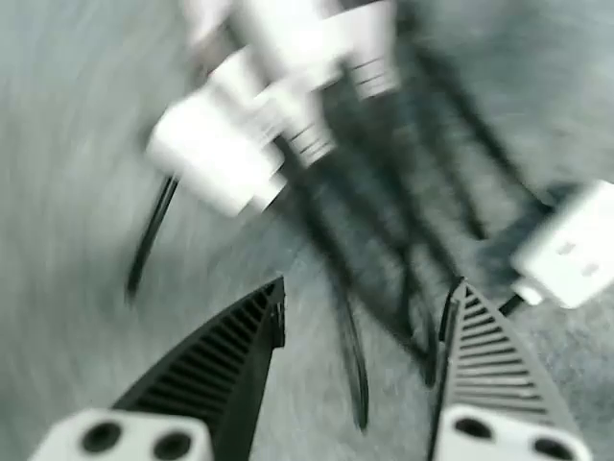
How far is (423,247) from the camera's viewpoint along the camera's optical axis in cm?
19.9

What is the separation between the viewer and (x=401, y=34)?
0.611 ft

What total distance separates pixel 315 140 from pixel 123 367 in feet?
0.51

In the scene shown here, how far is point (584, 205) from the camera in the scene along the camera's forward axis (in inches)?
6.96

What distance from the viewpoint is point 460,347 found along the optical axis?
0.303ft

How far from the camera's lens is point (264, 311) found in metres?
0.11

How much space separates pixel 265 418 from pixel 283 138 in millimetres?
141

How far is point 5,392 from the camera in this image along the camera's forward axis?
244 mm

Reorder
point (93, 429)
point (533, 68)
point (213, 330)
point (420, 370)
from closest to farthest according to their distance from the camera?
point (93, 429) < point (213, 330) < point (533, 68) < point (420, 370)

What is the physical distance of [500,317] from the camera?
0.327 feet

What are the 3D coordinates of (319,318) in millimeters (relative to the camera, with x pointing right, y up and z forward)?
(7, -43, 210)

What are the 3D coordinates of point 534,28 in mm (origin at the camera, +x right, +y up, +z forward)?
(94, 83, 179)

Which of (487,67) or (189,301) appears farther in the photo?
(189,301)

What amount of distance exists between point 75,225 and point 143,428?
0.18m

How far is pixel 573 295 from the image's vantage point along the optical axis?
0.18 metres

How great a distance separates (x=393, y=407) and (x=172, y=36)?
20.6 centimetres

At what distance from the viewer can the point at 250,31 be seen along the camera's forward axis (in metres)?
0.18

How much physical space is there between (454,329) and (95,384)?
209mm

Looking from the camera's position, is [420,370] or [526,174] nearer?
[526,174]

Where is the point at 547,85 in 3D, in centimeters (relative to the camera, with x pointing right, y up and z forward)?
(10.0, 6.0, 18.1)

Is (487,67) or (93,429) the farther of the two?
(487,67)

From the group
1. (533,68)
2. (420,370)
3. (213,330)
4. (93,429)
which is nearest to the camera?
(93,429)

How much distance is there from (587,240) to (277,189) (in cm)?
13.2
